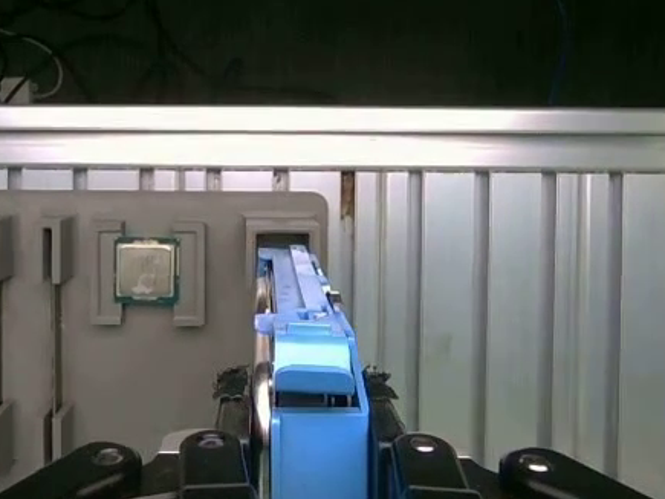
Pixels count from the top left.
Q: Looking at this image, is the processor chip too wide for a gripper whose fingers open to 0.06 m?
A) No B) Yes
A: A
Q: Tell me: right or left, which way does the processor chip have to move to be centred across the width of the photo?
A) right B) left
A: A
